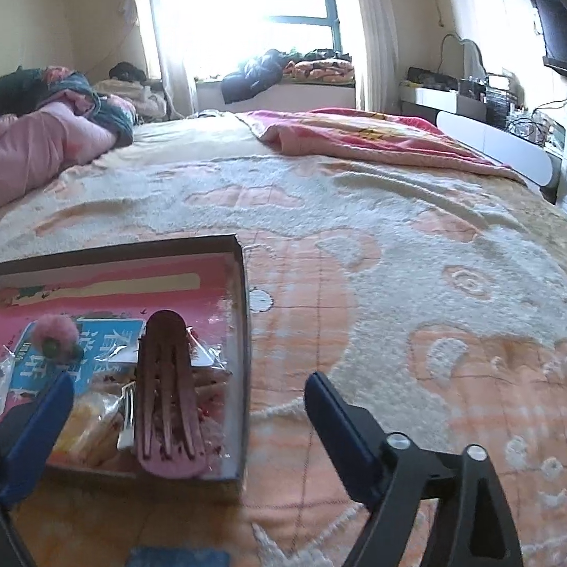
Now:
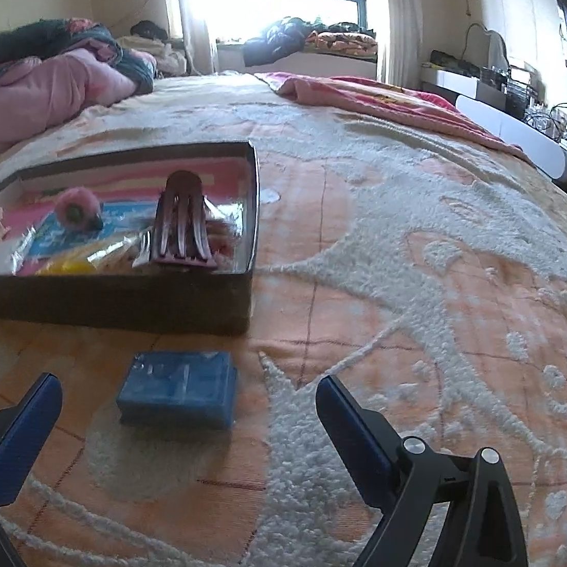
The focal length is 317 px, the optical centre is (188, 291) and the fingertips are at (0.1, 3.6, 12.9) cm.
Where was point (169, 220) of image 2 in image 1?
[153, 388]
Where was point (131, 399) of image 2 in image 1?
out of view
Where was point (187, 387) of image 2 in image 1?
out of view
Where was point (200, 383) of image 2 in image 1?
out of view
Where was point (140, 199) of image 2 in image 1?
[121, 312]
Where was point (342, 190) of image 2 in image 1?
[339, 281]
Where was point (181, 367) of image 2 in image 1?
[176, 566]
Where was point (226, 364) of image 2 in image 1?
[219, 563]
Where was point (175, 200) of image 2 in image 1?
[157, 356]
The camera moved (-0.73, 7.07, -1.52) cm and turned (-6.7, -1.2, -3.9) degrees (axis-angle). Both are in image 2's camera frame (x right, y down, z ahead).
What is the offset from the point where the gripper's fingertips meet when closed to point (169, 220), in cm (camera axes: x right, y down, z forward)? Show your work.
Match in image 1: (153, 388)
Lens distortion: small
With the camera's turn undone = (153, 388) rotated by (6.7, 1.2, 3.9) degrees = (156, 346)
Parallax in y = 346 - 220 = 126 px
Pixels from centre = 346 - 291 = 55 px
Depth = (focal length * move down - pixels from centre * move ahead) / parallax = (317 * 7.07 - 55 * (-1.52)) / 126 = (2241.19 - (-83.6)) / 126 = 2324.79 / 126 = 18.5 cm
Right of the camera = (x - centre x) * depth / focal length = (169 - 188) * 18.5 / 317 = -1.1 cm
Down from the camera = (y - centre y) * depth / focal length = (220 - 291) * 18.5 / 317 = -4.1 cm
Offset = (right, down, depth) - fingertips = (-1.1, -4.1, 18.5) - (0.1, 3.6, 12.9) = (-1.2, -7.7, 5.6) cm
Would closing now pinch that exact spot? no
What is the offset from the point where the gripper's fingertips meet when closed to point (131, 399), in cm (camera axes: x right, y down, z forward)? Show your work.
Match in image 1: out of view, so can't triangulate
Depth ≈ 11.0 cm
Right of the camera ≈ -2.1 cm
Down from the camera ≈ 4.0 cm
Offset = (right, down, depth) - fingertips = (-2.1, 4.0, 11.0) - (0.1, 3.6, 12.9) = (-2.2, 0.4, -1.9) cm
Would closing now pinch that exact spot? maybe
